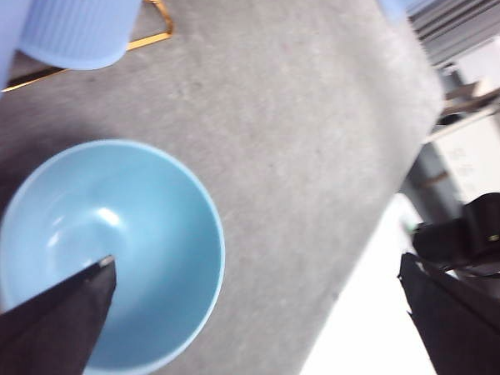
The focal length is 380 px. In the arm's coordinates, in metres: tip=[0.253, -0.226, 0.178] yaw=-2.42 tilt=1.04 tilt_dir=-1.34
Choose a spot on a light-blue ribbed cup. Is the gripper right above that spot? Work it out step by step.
Light-blue ribbed cup: at (81, 20)
Going straight down, the gripper lands at: (111, 320)
Gap right in the image ≈ -0.065 m
Gap up in the image ≈ 0.135 m
Image right, in the arm's axes = (cos(yaw), sin(yaw)) = (cos(-2.42), sin(-2.42)) = (-0.751, -0.661)
Image up, in the arm's axes = (-sin(yaw), cos(yaw)) = (0.661, -0.751)
Move = gap right × image right + gap up × image up = -0.065 × (-0.751, -0.661) + 0.135 × (0.661, -0.751) = (0.138, -0.058) m
Goal = tip + move = (0.253, -0.226) + (0.138, -0.058) = (0.391, -0.284) m
Length of the move = √(0.138² + (-0.058)²) = 0.150 m
Lined up (within 0.02 m)? 0.150 ≥ 0.02, so no
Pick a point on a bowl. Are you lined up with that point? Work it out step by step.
Bowl: at (117, 197)
Going straight down, the gripper lands at: (111, 320)
Gap right in the image ≈ -0.010 m
Gap up in the image ≈ 0.073 m
Image right, in the arm's axes = (cos(yaw), sin(yaw)) = (cos(-2.42), sin(-2.42)) = (-0.751, -0.661)
Image up, in the arm's axes = (-sin(yaw), cos(yaw)) = (0.661, -0.751)
Move = gap right × image right + gap up × image up = -0.010 × (-0.751, -0.661) + 0.073 × (0.661, -0.751) = (0.056, -0.048) m
Goal = tip + move = (0.253, -0.226) + (0.056, -0.048) = (0.309, -0.274) m
Length of the move = √(0.056² + (-0.048)²) = 0.074 m
Lined up (within 0.02 m)? 0.074 ≥ 0.02, so no
